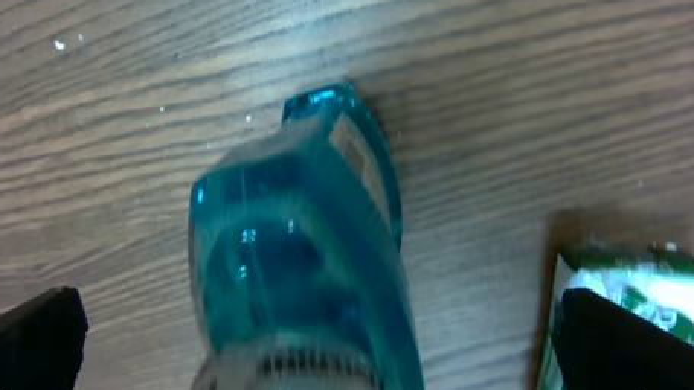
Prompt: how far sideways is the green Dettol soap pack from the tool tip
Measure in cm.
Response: Right by 12.9 centimeters

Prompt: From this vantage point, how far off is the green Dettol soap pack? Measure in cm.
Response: Approximately 18.4 centimeters

